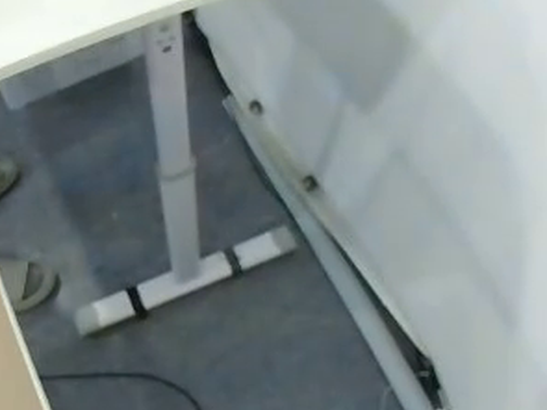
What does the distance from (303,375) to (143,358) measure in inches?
14.20

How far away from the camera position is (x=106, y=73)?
192.6 centimetres

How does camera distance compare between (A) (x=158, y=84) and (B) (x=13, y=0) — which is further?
(A) (x=158, y=84)

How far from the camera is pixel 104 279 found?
155.5 cm

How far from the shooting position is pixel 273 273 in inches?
63.27

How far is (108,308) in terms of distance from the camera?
147.4 cm

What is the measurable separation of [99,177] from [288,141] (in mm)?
508

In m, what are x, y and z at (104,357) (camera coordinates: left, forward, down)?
(0.376, 1.445, 0.338)

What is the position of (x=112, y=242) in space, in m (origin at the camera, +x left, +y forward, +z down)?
(0.393, 1.612, 0.088)

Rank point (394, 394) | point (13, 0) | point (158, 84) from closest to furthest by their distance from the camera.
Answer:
point (13, 0)
point (158, 84)
point (394, 394)

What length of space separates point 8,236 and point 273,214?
0.669 meters

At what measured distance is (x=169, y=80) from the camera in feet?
2.916

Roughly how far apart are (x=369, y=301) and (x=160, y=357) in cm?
48.5

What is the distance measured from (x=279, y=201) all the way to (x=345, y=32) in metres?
0.643

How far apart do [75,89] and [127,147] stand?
0.902ft

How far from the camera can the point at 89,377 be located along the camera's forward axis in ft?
4.644

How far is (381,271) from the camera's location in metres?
1.379

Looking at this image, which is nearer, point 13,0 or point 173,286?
point 13,0

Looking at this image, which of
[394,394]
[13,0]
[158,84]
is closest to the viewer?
[13,0]

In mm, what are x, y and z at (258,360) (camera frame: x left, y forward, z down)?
(30, 1479, 347)

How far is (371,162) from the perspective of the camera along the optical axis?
4.079 feet

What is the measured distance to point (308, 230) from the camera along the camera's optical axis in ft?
5.314
